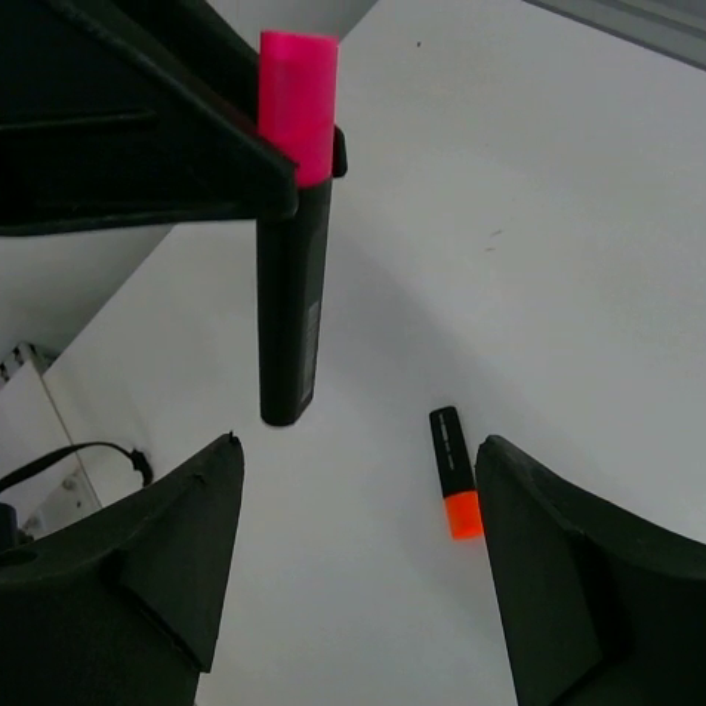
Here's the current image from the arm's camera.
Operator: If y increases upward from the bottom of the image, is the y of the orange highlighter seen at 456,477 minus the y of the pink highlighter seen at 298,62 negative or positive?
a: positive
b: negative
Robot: b
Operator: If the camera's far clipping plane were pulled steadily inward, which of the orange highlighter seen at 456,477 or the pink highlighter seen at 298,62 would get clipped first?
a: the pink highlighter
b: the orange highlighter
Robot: b
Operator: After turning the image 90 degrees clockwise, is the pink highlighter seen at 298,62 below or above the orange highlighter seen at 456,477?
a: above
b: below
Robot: a
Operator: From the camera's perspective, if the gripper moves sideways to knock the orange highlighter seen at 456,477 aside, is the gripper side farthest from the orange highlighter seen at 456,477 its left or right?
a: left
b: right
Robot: a
